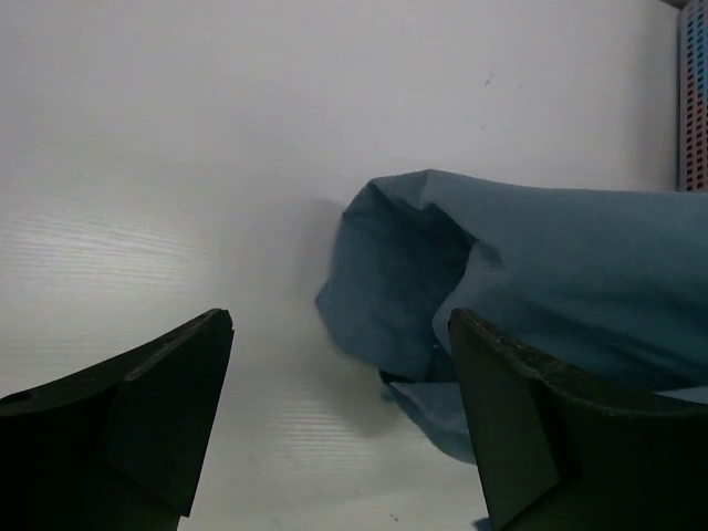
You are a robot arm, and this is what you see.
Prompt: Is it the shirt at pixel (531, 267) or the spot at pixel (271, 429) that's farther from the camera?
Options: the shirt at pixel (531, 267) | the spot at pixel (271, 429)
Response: the spot at pixel (271, 429)

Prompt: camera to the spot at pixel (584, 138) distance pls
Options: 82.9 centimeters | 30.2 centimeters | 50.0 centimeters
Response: 50.0 centimeters

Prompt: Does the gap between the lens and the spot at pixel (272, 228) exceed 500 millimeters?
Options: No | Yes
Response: No

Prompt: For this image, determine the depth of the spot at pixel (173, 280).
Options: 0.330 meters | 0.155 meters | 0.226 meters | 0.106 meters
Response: 0.330 meters

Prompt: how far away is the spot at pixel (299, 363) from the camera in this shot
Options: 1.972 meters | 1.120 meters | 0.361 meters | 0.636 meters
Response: 0.361 meters

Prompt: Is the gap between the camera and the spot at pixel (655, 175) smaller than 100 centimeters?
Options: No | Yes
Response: Yes

